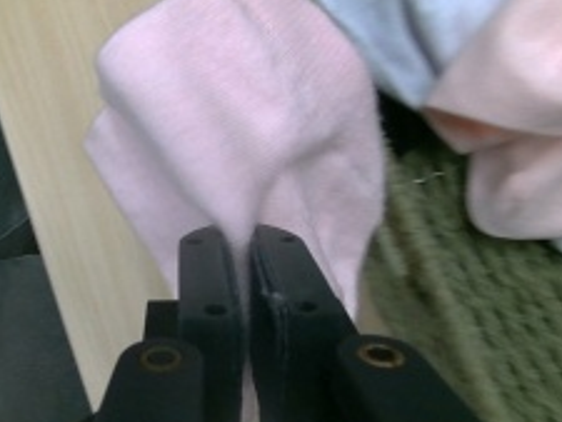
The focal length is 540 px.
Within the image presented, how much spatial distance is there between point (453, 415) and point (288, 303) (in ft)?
0.093

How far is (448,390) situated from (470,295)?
217 mm

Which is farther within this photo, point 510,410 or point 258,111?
point 510,410

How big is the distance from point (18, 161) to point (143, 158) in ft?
0.714

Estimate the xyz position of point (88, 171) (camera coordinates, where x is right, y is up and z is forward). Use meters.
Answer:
(-0.110, 0.023, 0.299)

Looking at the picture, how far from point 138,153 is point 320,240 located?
0.052 m

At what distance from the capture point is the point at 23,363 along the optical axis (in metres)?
0.363

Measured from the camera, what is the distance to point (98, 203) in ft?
0.970

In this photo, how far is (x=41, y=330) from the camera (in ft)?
1.243

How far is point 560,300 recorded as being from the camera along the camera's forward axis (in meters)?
0.270

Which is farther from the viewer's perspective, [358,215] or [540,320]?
[540,320]

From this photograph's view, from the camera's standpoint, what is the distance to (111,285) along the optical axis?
288 millimetres

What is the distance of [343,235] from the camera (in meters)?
0.151

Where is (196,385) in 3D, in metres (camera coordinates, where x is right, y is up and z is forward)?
(-0.010, -0.021, 0.064)

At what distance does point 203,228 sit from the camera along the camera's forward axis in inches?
4.50

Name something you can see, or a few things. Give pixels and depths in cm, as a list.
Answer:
- table (36, 91): 30.9 cm
- basket (535, 325): 26.9 cm
- pink sock (248, 101): 11.6 cm

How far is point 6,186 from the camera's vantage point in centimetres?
41.1

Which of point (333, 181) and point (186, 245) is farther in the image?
point (333, 181)
